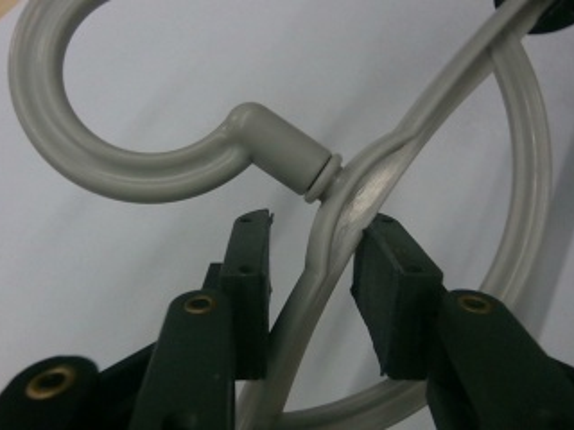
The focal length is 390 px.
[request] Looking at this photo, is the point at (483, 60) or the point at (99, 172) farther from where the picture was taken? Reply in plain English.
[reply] The point at (483, 60) is further.
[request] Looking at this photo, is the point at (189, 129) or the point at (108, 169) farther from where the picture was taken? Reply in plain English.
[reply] The point at (189, 129) is further.
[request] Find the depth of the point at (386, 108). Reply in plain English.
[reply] Somewhere near 201 mm.
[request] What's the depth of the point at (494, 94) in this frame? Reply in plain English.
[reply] Maybe 195 mm.
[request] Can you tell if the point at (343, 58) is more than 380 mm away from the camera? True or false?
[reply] false
